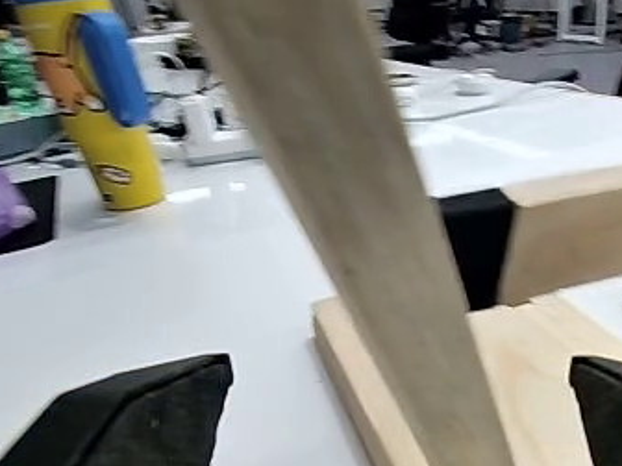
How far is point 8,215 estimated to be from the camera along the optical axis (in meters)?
0.585

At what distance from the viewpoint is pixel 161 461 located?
75 millimetres

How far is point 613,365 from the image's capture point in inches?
3.04

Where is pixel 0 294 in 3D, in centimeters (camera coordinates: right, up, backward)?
(-22.5, -4.9, -45.0)

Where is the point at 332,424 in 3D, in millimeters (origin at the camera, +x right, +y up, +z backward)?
(9, -89, -252)

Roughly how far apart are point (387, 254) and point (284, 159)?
0.021m

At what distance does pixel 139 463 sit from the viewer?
0.069 meters

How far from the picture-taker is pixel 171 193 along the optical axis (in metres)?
0.611

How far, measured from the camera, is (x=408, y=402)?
0.102 meters

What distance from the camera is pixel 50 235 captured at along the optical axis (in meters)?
0.551

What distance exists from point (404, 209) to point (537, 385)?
16.8 cm

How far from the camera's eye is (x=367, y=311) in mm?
91

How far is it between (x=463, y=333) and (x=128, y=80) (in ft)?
1.735

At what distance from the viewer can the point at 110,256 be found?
0.486 meters

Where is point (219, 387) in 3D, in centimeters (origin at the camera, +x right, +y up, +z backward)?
(-1.5, -2.6, -9.3)
